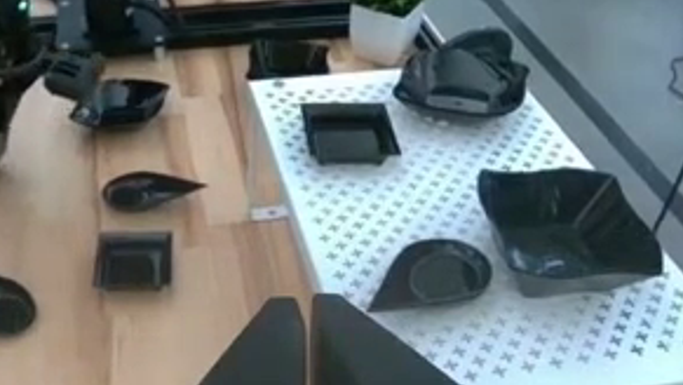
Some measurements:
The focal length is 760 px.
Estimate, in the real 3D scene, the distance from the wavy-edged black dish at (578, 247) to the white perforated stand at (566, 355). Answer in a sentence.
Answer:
distance from the wavy-edged black dish at (578, 247) to the white perforated stand at (566, 355) is roughly 2.5 in
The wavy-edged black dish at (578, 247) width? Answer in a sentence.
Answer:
The wavy-edged black dish at (578, 247) has a width of 3.3 in.
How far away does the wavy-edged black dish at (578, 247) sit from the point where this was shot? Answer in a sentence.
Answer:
Relative to the camera, the wavy-edged black dish at (578, 247) sits at a depth of 17.0 in.
